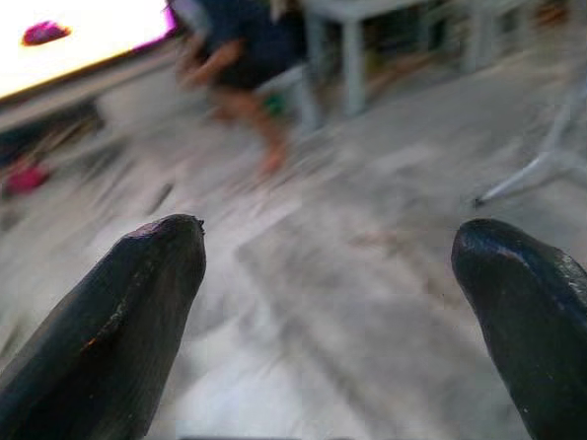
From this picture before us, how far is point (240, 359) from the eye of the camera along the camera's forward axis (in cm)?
99.6

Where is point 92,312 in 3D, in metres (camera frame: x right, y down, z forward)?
(-0.031, 0.014, 0.063)

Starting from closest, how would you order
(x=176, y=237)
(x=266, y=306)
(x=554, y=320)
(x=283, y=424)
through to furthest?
(x=554, y=320), (x=176, y=237), (x=283, y=424), (x=266, y=306)

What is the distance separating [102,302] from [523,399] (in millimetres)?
79

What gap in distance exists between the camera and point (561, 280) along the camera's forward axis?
6.8 cm

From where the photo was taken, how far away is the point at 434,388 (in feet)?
2.845

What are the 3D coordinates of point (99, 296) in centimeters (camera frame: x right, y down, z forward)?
(-3.1, 1.2, 6.6)

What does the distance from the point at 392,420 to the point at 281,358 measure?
28.5 cm

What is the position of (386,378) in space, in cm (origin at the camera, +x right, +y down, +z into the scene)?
(20.7, 35.4, 89.9)

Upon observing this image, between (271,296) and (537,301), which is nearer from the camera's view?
(537,301)

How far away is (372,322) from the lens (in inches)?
39.35

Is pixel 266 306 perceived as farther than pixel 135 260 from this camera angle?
Yes

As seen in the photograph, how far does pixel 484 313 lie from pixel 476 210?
124.5cm

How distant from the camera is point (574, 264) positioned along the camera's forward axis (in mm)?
72

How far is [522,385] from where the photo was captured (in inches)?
3.03

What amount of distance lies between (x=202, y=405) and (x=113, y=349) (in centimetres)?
97.3

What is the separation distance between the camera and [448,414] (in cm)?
82.8

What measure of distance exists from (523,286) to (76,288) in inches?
3.20

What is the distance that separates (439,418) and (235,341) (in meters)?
0.506

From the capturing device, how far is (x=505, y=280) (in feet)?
0.262

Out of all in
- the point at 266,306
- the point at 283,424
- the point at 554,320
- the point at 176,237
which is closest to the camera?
the point at 554,320

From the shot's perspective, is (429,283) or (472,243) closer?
(472,243)

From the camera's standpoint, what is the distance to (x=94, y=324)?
6.1 centimetres
